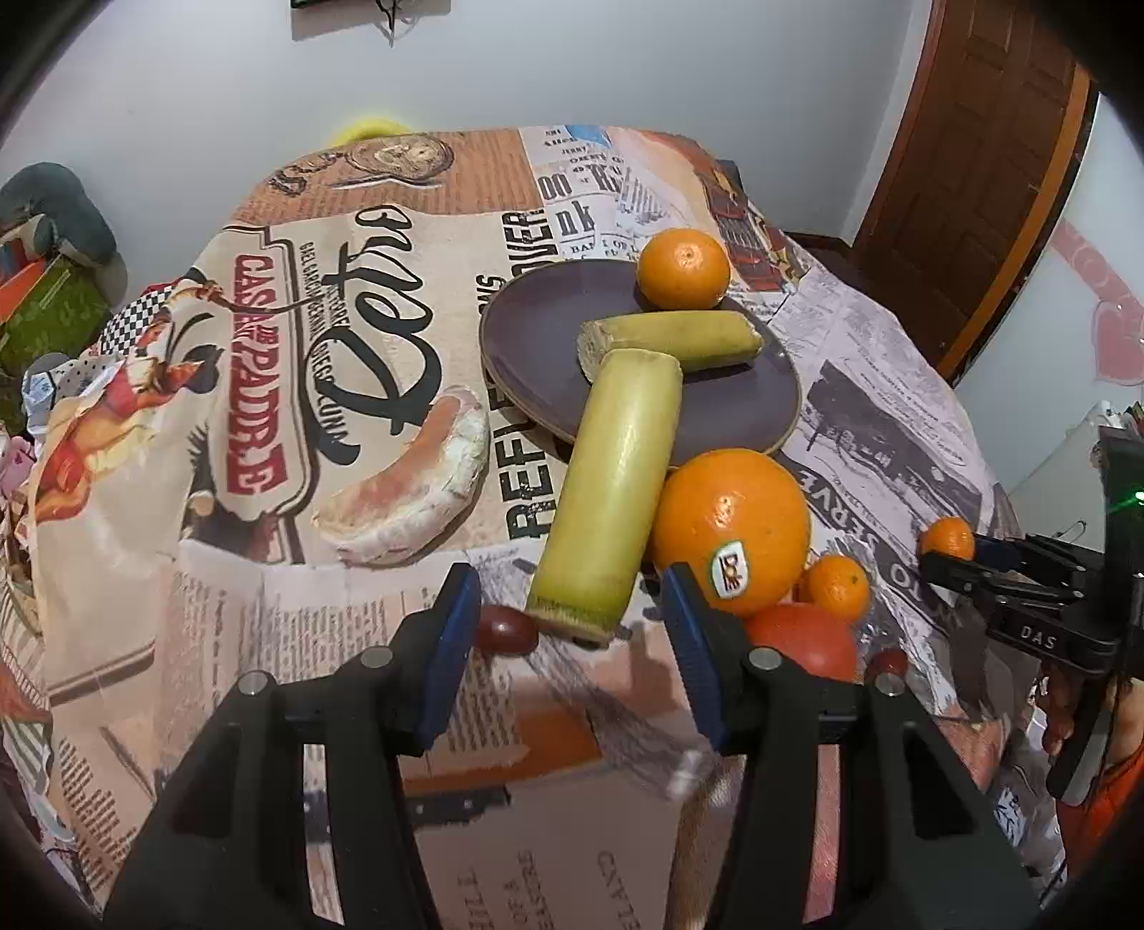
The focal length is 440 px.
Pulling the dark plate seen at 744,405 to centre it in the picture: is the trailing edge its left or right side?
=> right
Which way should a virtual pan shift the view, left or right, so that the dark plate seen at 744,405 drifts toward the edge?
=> left
